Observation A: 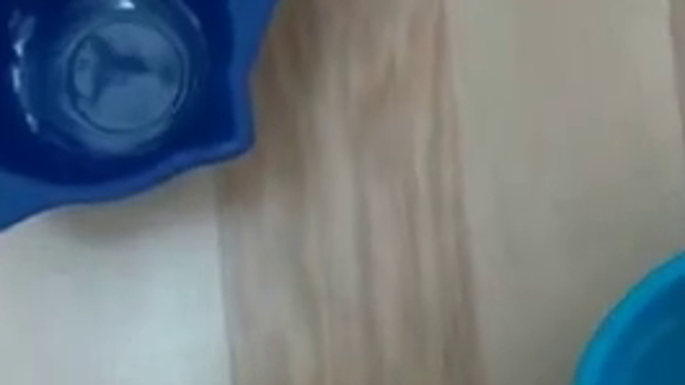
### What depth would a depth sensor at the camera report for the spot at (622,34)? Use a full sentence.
Seen from the camera, the spot at (622,34) lies at a depth of 162 mm.

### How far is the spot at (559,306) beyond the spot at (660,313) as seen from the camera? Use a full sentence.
The front-to-back separation from the spot at (660,313) back to the spot at (559,306) is 27 mm.

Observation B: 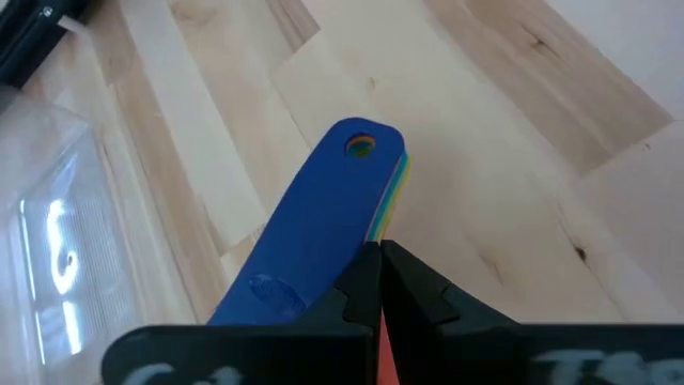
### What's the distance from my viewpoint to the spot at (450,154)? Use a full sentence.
The estimated depth of the spot at (450,154) from the camera is 166 mm.

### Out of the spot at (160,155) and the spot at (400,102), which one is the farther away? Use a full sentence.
Of the spot at (160,155) and the spot at (400,102), the camera is farther from the spot at (160,155).

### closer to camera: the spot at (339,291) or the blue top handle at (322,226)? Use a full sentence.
Of the spot at (339,291) and the blue top handle at (322,226), the shallower in depth is the spot at (339,291).

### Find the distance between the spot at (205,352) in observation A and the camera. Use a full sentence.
The spot at (205,352) in observation A sits 161 mm from the camera.

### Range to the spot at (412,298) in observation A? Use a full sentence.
The spot at (412,298) in observation A is at a depth of 158 mm.

